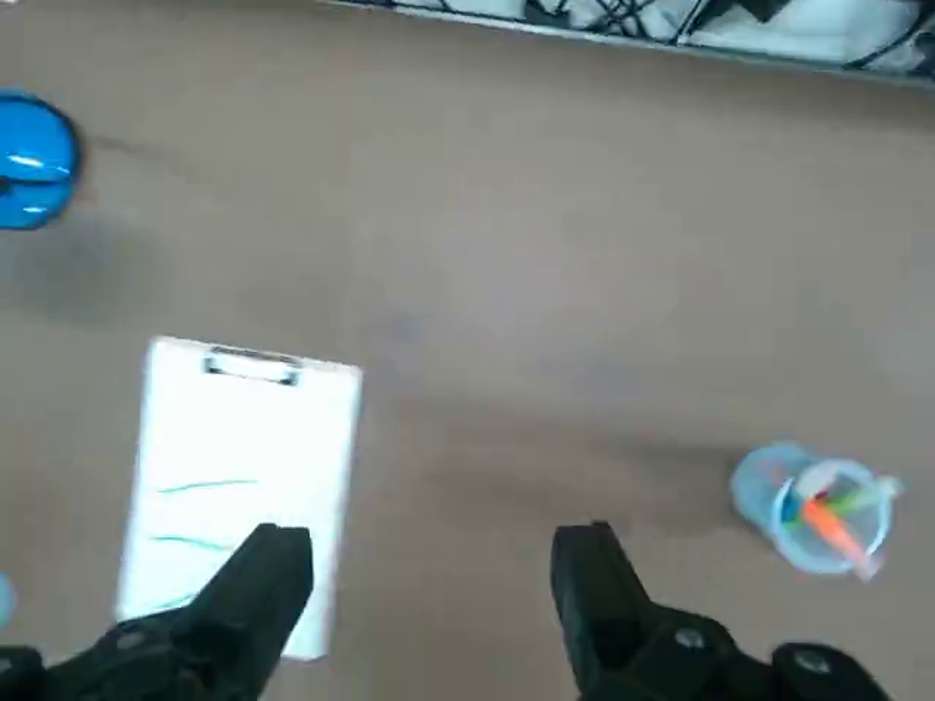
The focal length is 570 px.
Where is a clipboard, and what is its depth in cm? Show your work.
Position in the image: (244, 430)
Endpoints: (135, 485), (343, 512)
Span in the image = √((343 - 135)² + (512 - 485)²) = 210 px
True span ≈ 22.5 cm
Distance = focal length · true span / span in the image = 570 · 22.5 / 210 = 61.1 cm
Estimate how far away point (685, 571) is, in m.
0.554
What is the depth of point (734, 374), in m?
0.540
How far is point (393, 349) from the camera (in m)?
0.563
